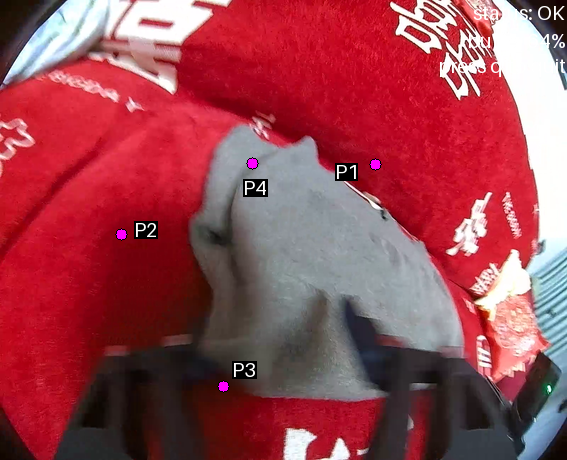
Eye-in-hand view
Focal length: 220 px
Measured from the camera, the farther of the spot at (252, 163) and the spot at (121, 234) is the spot at (252, 163).
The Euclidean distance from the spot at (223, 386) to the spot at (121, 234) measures 10.9 centimeters.
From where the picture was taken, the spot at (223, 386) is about 9.3 centimeters away.
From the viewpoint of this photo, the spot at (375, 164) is 33.0 centimeters away.
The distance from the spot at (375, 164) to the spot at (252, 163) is 24.0 centimeters.
